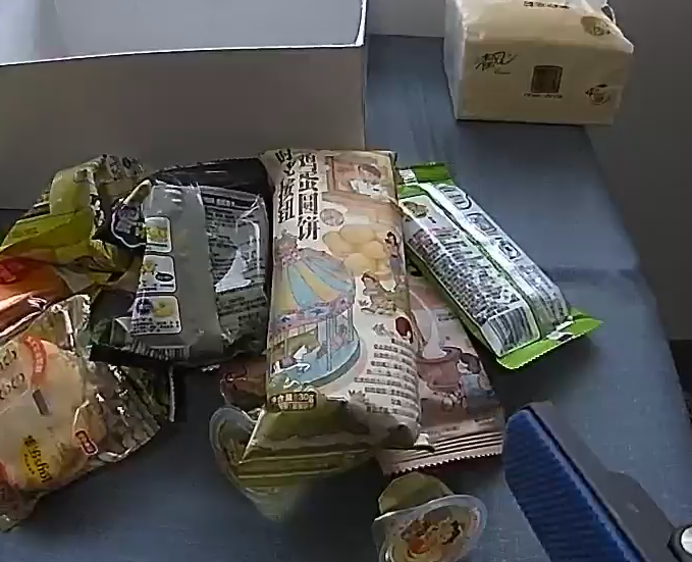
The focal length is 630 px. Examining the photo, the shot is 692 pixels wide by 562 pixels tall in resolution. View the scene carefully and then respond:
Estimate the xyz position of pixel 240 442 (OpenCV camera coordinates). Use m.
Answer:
(-0.044, 0.070, 0.263)

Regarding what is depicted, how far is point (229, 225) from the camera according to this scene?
30.1 cm

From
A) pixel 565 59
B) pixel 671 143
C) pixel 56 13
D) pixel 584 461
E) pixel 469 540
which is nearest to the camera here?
pixel 584 461

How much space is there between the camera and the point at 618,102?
1.454ft

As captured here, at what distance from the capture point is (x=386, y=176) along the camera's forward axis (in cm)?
32.5

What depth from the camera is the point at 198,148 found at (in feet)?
1.174

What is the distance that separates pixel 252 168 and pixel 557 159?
9.21 inches

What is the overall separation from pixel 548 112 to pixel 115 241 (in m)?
0.335

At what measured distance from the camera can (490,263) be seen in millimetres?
328

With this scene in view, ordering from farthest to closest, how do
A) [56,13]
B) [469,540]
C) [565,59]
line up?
[56,13] → [565,59] → [469,540]

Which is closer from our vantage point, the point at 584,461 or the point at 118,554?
the point at 584,461

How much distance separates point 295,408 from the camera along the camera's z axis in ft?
0.759

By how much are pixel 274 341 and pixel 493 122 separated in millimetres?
296

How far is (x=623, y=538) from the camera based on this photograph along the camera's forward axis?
77 mm

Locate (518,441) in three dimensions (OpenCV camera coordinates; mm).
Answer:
(32, 29, 109)

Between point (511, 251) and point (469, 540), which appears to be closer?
point (469, 540)

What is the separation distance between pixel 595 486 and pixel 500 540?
19.5 cm

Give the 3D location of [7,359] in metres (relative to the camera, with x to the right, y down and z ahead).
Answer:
(-0.161, 0.041, 0.269)

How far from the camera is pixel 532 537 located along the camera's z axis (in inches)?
10.21

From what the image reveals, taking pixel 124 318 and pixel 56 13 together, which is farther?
pixel 56 13

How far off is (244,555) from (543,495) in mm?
192

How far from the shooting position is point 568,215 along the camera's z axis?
0.397m

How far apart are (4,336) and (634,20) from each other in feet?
1.960
